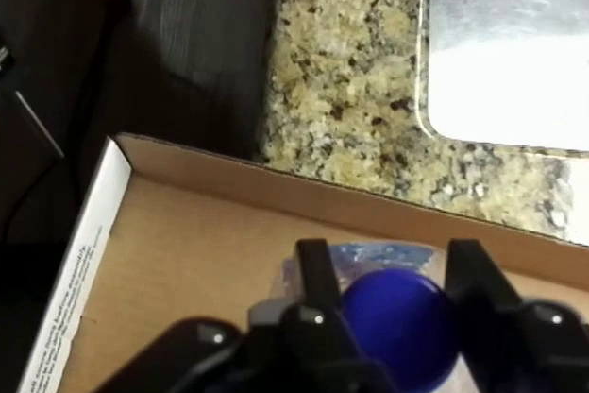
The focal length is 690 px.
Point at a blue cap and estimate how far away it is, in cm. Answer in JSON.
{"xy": [401, 318], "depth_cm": 16.3}
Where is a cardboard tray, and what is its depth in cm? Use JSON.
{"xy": [192, 224], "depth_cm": 36.1}
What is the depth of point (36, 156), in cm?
127.5
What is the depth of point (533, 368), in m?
0.11
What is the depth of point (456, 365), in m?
0.17
